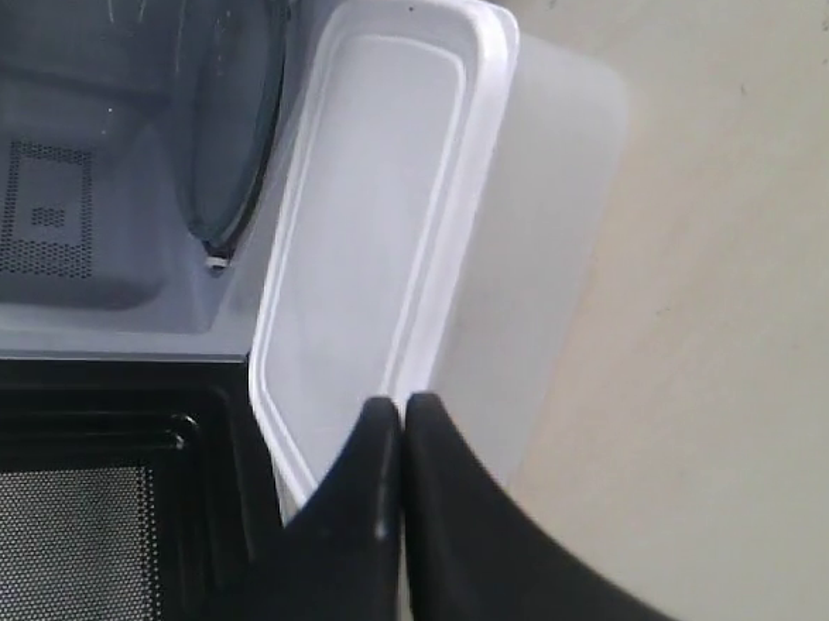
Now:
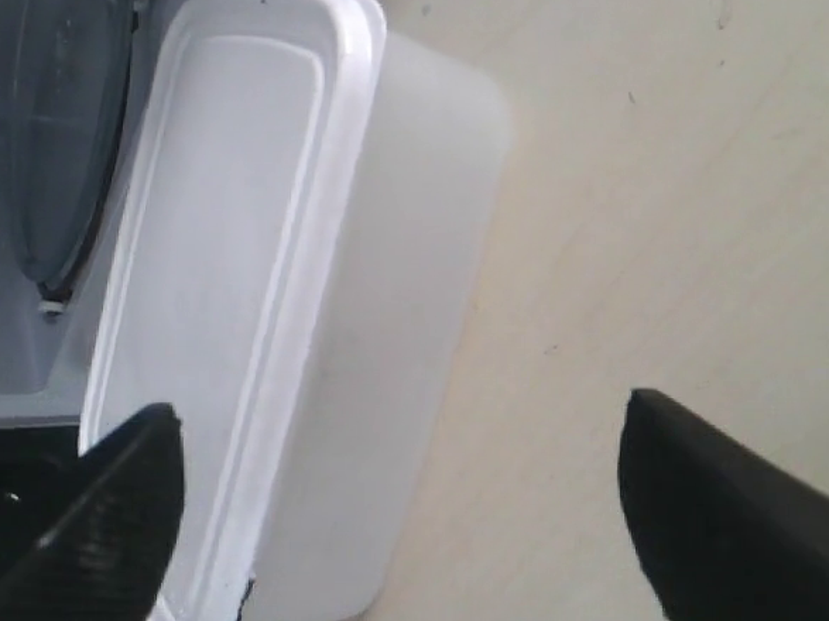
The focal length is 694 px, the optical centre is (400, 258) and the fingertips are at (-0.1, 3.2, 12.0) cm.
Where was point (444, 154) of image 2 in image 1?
[568, 139]
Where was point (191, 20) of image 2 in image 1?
[344, 22]
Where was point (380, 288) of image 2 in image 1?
[510, 255]
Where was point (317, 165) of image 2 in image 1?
[458, 152]
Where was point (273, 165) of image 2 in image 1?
[419, 150]
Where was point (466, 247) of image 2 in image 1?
[587, 220]
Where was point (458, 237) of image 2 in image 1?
[579, 211]
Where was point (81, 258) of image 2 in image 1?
[243, 221]
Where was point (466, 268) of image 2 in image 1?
[587, 238]
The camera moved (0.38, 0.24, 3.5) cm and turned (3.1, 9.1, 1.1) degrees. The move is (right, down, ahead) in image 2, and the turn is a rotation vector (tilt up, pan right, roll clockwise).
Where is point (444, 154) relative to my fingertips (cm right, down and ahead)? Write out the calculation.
Same point in image 1: (568, 139)
Lens distortion: small
With the camera's turn undone = (568, 139) rotated by (-3.1, -9.1, -1.1) degrees = (452, 178)
Parallax in y = 178 - 154 = 24 px
Pixels from centre = 178 - 258 = -80 px
Depth = (focal length * move down - pixels from centre * move ahead) / parallax = (694 * 0.24 - (-80) * 3.5) / 24 = (166.56 - (-280)) / 24 = 446.56 / 24 = 18.6 cm
Right of the camera = (x - centre x) * depth / focal length = (444 - 400) * 18.6 / 694 = 1.2 cm
Down from the camera = (y - centre y) * depth / focal length = (154 - 258) * 18.6 / 694 = -2.8 cm
Offset = (right, down, depth) - fingertips = (1.2, -2.8, 18.6) - (-0.1, 3.2, 12.0) = (1.3, -6.0, 6.6) cm
If I closed now, would that point be between the fingertips? no
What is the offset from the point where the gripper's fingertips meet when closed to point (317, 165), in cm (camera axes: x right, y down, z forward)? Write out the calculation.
Same point in image 1: (458, 152)
Lens distortion: small
With the camera's turn undone = (458, 152) rotated by (-3.1, -9.1, -1.1) degrees = (346, 190)
Parallax in x = 346 - 317 = 29 px
Pixels from centre = 346 - 400 = -54 px
Depth = (focal length * move right - pixels from centre * move ahead) / parallax = (694 * 0.38 - (-54) * 3.5) / 29 = (263.72 - (-189)) / 29 = 452.72 / 29 = 15.6 cm
Right of the camera = (x - centre x) * depth / focal length = (317 - 400) * 15.6 / 694 = -1.9 cm
Down from the camera = (y - centre y) * depth / focal length = (165 - 258) * 15.6 / 694 = -2.1 cm
Offset = (right, down, depth) - fingertips = (-1.9, -2.1, 15.6) - (-0.1, 3.2, 12.0) = (-1.8, -5.3, 3.6) cm
If I closed now, would that point be between the fingertips? no
